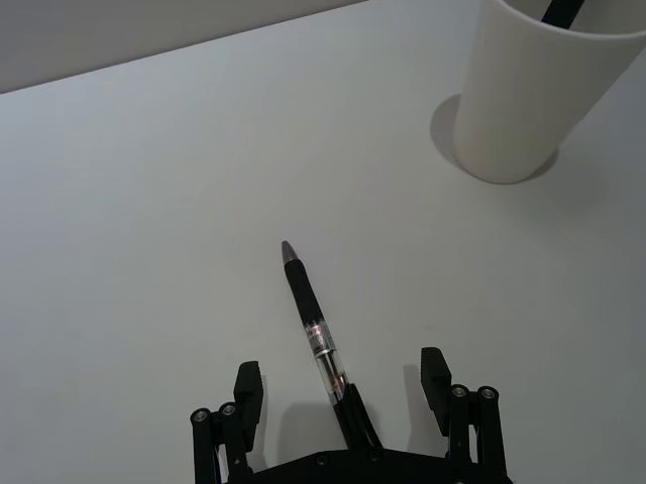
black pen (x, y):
(309,312)
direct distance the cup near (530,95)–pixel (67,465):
31.9 centimeters
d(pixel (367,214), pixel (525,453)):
17.2 centimeters
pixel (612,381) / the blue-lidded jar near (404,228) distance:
No blue-lidded jar visible
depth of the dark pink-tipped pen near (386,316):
Not in view
